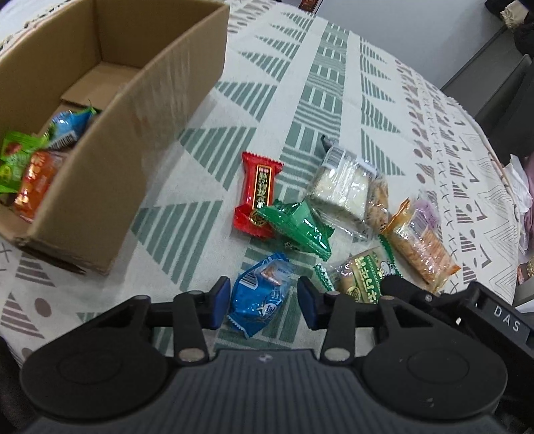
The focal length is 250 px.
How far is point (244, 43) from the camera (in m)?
0.277
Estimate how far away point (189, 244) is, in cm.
16.2
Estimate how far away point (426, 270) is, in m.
0.190
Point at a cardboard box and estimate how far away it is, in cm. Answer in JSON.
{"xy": [110, 62], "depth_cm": 18.6}
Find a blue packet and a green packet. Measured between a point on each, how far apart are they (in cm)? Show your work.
Blue packet: pixel (260, 289), depth ≈ 14.3 cm
Green packet: pixel (306, 234), depth ≈ 14.9 cm
Difference in the image plane ≈ 4.3 cm
Depth difference = 14.9 - 14.3 = 0.6 cm
Total distance = sqrt(difference in the image plane^2 + depth difference^2) = sqrt(4.3^2 + 0.6^2) = 4.3 cm
